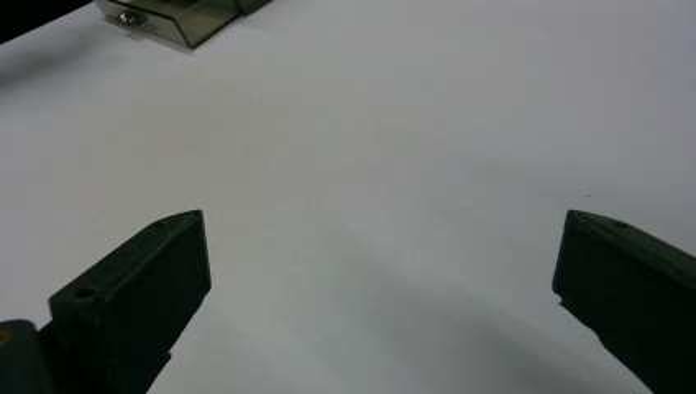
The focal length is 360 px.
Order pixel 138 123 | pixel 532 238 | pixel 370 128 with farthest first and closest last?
pixel 138 123 → pixel 370 128 → pixel 532 238

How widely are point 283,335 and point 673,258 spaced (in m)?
0.119

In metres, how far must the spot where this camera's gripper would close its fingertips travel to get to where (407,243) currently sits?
0.045

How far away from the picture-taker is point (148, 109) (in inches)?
10.88

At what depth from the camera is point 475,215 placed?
0.505 ft

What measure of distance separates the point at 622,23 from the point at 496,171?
0.149m

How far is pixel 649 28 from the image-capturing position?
0.211 meters

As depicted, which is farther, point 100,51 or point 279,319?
point 100,51

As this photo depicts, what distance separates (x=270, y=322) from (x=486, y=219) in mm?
99

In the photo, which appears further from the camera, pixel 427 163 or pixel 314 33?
pixel 314 33

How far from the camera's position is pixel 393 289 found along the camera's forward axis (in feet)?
0.460

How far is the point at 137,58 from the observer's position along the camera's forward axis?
34.6 centimetres

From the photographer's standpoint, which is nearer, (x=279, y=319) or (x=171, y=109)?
(x=279, y=319)

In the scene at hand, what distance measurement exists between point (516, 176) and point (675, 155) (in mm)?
65

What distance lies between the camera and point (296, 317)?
141mm

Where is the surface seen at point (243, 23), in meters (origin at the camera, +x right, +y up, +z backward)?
(-0.100, 0.167, -0.344)

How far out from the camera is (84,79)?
34.1 centimetres

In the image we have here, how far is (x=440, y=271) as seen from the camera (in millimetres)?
141

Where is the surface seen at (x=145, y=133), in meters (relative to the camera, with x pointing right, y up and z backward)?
(-0.144, 0.045, -0.254)

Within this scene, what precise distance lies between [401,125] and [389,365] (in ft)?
0.415

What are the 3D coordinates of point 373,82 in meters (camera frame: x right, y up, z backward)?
(0.017, 0.075, -0.235)

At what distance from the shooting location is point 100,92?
1.027 ft

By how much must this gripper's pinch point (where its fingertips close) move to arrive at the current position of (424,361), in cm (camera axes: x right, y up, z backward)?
(1.7, -5.0, -0.9)

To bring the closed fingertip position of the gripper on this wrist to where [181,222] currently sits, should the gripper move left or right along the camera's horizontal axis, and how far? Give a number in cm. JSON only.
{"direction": "left", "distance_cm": 4.6}

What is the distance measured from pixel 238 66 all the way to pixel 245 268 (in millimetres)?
193

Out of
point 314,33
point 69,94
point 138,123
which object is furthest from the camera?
point 69,94

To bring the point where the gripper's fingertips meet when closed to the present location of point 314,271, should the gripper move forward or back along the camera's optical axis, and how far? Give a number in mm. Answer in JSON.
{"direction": "forward", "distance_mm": 40}
